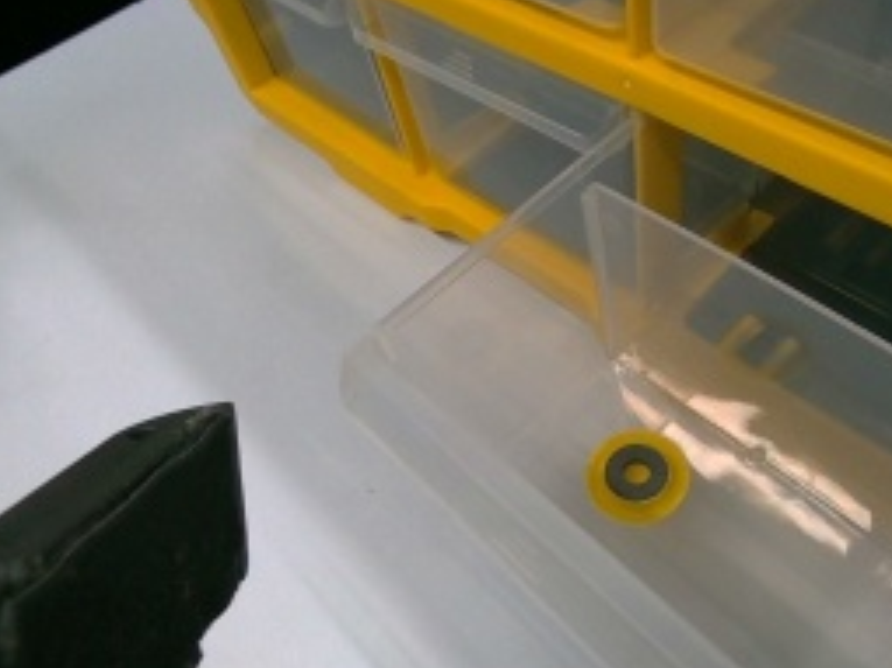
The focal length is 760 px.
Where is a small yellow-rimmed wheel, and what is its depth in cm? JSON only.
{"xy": [638, 463], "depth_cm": 22.4}
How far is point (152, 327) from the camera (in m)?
0.323
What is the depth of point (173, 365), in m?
0.308
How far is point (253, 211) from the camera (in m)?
0.357
